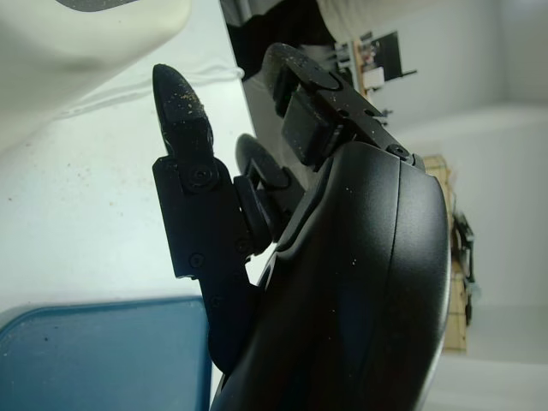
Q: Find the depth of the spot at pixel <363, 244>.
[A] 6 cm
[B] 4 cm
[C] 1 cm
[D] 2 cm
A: A
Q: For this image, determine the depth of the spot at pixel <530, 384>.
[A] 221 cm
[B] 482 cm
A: A
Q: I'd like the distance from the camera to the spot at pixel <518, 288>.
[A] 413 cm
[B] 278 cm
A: B
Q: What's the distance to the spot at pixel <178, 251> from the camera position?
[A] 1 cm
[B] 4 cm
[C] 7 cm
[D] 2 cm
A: C
